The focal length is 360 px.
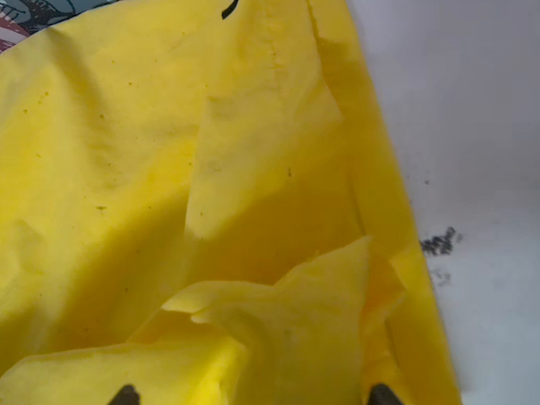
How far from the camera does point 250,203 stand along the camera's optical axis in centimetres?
17.2

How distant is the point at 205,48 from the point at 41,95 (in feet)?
0.373

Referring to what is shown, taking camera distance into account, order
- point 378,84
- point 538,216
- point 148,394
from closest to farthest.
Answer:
1. point 148,394
2. point 538,216
3. point 378,84

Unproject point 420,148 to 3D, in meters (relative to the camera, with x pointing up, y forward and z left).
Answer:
(0.025, 0.177, -0.073)

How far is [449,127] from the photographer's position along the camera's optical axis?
0.575ft

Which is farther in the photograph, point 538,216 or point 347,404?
point 538,216

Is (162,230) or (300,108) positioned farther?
(162,230)

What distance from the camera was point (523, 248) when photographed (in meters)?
0.161

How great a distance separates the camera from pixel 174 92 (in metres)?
0.219

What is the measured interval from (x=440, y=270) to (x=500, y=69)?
0.093 metres

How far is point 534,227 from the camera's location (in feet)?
0.528

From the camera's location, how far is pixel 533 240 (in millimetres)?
160

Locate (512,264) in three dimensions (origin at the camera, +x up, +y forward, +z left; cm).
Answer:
(-2.5, 16.1, -10.5)

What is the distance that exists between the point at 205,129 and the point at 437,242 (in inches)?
4.93

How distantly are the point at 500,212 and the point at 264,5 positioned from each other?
15.3cm

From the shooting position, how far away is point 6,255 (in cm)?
23.2

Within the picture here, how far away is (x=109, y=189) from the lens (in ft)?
0.702

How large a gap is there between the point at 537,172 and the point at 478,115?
0.111ft

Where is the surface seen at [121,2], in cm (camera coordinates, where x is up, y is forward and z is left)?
(12.5, 23.3, 10.0)

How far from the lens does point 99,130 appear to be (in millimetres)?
224

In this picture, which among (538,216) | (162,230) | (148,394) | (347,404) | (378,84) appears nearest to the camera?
(347,404)

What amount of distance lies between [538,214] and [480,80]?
0.207ft

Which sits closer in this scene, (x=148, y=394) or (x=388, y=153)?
(x=148, y=394)
